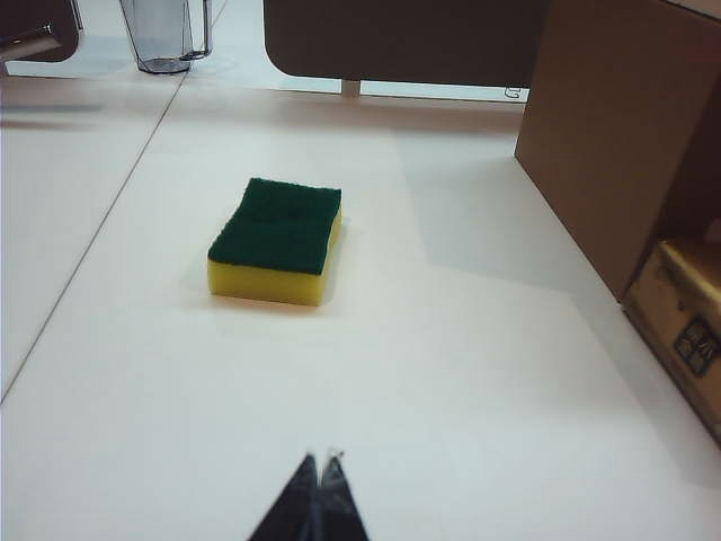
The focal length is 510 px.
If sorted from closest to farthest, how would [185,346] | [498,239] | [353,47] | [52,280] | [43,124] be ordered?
[185,346] < [52,280] < [498,239] < [43,124] < [353,47]

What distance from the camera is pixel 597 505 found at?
0.229 m

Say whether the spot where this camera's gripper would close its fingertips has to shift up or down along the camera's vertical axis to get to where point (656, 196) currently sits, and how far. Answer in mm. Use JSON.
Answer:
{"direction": "up", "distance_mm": 83}

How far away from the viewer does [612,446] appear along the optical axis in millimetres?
255

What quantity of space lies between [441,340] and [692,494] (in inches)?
5.55

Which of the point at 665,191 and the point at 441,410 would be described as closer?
the point at 441,410

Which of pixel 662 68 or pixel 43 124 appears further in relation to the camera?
pixel 43 124

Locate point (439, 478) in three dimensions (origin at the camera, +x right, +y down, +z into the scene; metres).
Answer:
(0.032, 0.094, 0.234)

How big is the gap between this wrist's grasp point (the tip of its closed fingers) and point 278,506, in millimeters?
135

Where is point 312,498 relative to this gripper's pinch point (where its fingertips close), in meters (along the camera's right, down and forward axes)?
(-0.016, 0.060, 0.127)

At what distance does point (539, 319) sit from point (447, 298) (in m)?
0.059

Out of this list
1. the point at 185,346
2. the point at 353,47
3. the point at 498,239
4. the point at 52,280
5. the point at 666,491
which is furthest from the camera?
the point at 353,47

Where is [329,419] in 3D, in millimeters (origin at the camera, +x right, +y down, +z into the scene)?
(-20, 74, 254)

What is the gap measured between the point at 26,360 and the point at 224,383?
4.17 inches

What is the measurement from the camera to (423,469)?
0.237 metres

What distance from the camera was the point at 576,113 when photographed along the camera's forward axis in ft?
1.333

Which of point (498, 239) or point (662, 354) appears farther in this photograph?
point (498, 239)

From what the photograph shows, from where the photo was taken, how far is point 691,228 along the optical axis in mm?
312

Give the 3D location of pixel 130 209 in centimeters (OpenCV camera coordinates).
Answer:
(-18.3, -4.8, 39.2)

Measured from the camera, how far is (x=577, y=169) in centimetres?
40.4

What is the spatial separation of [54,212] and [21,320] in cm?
11.9

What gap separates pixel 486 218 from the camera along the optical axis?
1.396 ft

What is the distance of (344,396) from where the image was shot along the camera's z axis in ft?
0.875

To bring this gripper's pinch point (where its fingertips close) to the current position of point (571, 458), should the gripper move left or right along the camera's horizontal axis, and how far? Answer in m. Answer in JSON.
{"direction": "right", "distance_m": 0.107}

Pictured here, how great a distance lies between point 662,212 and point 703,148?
0.041m

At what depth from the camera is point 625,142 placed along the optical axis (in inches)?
13.33

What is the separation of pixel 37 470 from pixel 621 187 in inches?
14.36
